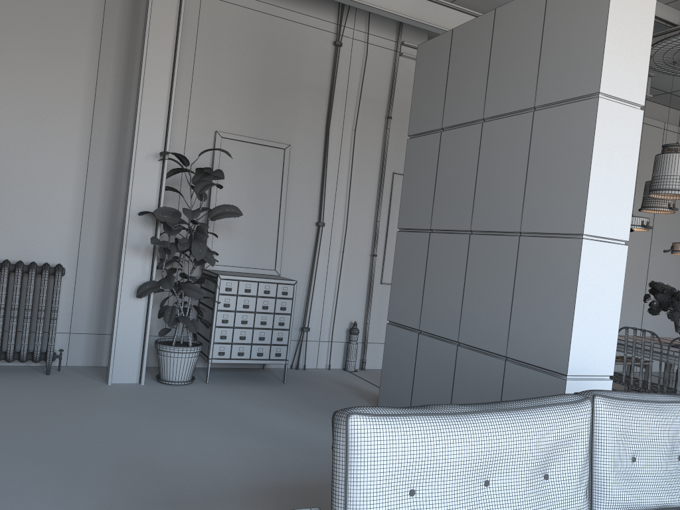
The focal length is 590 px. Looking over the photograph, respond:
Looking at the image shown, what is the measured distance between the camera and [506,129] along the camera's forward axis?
13.3 feet

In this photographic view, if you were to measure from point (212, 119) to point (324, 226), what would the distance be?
5.43 ft

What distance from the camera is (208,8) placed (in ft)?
19.5

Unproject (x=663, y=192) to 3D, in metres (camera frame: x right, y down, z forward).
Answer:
(3.02, -0.58, 5.50)

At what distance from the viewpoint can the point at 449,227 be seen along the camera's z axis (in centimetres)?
453

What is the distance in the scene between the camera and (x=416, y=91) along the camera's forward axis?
5.14 metres

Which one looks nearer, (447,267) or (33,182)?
(447,267)

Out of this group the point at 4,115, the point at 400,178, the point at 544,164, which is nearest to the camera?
the point at 544,164

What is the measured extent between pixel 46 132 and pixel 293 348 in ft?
10.8

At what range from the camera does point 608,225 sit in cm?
347

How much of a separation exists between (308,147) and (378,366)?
2707 millimetres

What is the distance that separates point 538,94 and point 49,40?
430 centimetres

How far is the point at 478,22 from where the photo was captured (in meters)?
4.45

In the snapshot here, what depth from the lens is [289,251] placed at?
6472 millimetres

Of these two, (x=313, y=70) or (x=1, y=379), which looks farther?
(x=313, y=70)

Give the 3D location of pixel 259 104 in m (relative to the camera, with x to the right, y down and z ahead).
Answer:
(-0.85, -1.59, 6.23)

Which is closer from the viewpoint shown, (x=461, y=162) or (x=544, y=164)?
(x=544, y=164)

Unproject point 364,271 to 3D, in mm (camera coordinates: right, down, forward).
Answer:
(292, 199, 6905)

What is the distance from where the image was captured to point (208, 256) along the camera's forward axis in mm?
5338

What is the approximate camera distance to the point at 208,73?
598cm

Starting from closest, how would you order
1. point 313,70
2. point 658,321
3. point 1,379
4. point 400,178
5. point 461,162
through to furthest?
1. point 461,162
2. point 1,379
3. point 313,70
4. point 400,178
5. point 658,321

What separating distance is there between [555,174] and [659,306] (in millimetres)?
2913

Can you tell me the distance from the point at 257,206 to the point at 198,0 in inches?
84.1
